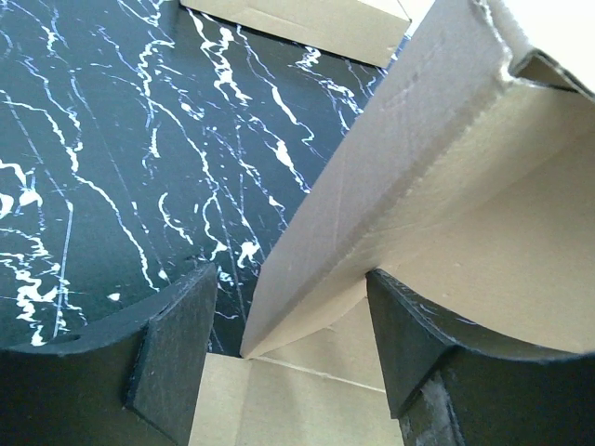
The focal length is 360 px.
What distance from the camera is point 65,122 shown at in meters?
0.23

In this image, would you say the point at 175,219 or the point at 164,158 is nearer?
the point at 175,219

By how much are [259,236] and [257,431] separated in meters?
0.12

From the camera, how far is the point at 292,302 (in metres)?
0.15

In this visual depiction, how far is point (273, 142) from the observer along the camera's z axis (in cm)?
30.1

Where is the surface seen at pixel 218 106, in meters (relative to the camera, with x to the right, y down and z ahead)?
(-0.067, -0.099, 0.298)

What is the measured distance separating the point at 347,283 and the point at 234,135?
0.18m

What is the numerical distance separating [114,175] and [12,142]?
0.186 feet

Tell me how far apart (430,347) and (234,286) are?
0.15m

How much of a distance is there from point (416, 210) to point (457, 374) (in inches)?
1.97

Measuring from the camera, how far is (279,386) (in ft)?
0.63

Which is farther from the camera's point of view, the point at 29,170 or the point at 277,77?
the point at 277,77

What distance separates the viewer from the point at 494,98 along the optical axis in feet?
0.23

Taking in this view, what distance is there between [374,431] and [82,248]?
18.8 cm

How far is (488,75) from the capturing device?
0.228 feet

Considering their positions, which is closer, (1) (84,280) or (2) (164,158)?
(1) (84,280)

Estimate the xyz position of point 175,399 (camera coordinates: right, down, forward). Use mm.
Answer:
(-34, 47, 99)

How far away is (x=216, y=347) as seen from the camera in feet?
0.63

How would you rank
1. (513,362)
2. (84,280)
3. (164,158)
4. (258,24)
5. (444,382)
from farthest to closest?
1. (258,24)
2. (164,158)
3. (84,280)
4. (444,382)
5. (513,362)

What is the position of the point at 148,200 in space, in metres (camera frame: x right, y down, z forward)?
(-0.093, -0.016, 0.224)

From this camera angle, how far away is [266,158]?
11.31 inches

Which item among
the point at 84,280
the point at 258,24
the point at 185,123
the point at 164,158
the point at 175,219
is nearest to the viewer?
the point at 84,280

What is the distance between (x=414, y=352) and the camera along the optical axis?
0.09 m
